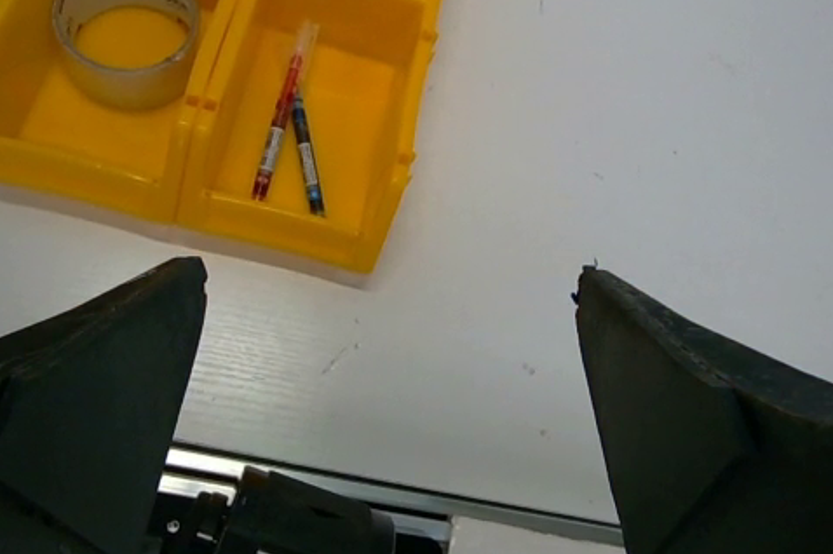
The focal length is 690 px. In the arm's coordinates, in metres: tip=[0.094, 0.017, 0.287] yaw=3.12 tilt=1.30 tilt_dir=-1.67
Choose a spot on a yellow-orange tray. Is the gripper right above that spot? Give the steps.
Yellow-orange tray: at (293, 243)
Spot straight below the gripper: (275, 409)
Error right in the picture ≈ 0.001 m
Error up in the picture ≈ 0.092 m
Picture right, in the arm's axes = (cos(yaw), sin(yaw)) = (cos(3.12), sin(3.12)) = (-1.000, 0.022)
Picture up, in the arm's axes = (-sin(yaw), cos(yaw)) = (-0.022, -1.000)
Move = error right × picture right + error up × picture up = 0.001 × (-1.000, 0.022) + 0.092 × (-0.022, -1.000) = (-0.003, -0.092) m
Goal = tip + move = (0.094, 0.017) + (-0.003, -0.092) = (0.091, -0.075) m
Distance to move = √((-0.003)² + (-0.092)²) = 0.092 m
Lined up (within 0.02 m)? 0.092 ≥ 0.02, so no
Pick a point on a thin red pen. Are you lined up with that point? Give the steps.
Thin red pen: at (279, 124)
Spot straight below the gripper: (275, 409)
Error right in the picture ≈ -0.014 m
Error up in the picture ≈ 0.177 m
Picture right, in the arm's axes = (cos(yaw), sin(yaw)) = (cos(3.12), sin(3.12)) = (-1.000, 0.022)
Picture up, in the arm's axes = (-sin(yaw), cos(yaw)) = (-0.022, -1.000)
Move = error right × picture right + error up × picture up = -0.014 × (-1.000, 0.022) + 0.177 × (-0.022, -1.000) = (0.010, -0.177) m
Goal = tip + move = (0.094, 0.017) + (0.010, -0.177) = (0.104, -0.160) m
Distance to move = √(0.010² + (-0.177)²) = 0.177 m
Lined up (within 0.02 m)? 0.177 ≥ 0.02, so no
